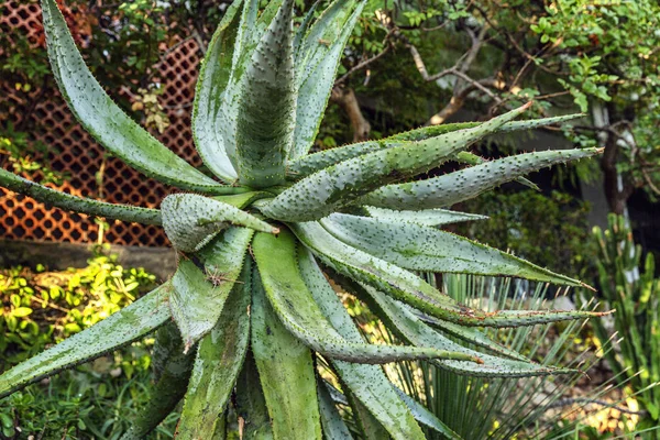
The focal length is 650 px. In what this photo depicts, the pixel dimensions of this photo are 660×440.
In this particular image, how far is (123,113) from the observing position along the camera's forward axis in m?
1.37

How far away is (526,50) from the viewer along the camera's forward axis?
18.6 feet

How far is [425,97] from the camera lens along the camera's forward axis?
5.98 meters

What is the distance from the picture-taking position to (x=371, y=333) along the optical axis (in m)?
1.84

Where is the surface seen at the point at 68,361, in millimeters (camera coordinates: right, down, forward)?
(-414, 224, 1031)

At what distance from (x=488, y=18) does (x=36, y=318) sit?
3.60 m

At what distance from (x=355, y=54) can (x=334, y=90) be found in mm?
535

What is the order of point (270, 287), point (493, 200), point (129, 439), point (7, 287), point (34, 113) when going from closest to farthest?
1. point (270, 287)
2. point (129, 439)
3. point (7, 287)
4. point (34, 113)
5. point (493, 200)

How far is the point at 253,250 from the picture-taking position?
1.12 meters

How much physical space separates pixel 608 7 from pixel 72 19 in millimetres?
3201

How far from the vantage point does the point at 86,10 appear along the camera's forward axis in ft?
12.6

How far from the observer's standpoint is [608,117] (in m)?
7.21

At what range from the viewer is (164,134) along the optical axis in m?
5.05

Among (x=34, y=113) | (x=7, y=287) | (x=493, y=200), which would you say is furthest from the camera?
(x=493, y=200)

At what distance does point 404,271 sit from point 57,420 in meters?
1.72

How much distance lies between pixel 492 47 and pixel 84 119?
20.0 feet

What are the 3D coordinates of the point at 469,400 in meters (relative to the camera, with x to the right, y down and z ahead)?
(0.37, 0.48, 1.73)

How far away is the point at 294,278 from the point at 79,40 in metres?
3.43

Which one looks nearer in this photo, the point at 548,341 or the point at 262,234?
the point at 262,234

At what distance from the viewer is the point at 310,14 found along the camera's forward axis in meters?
1.51

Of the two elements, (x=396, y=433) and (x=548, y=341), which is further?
(x=548, y=341)

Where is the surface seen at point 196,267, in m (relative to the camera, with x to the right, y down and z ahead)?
(-0.23, 0.08, 1.12)

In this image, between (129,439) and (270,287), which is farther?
(129,439)
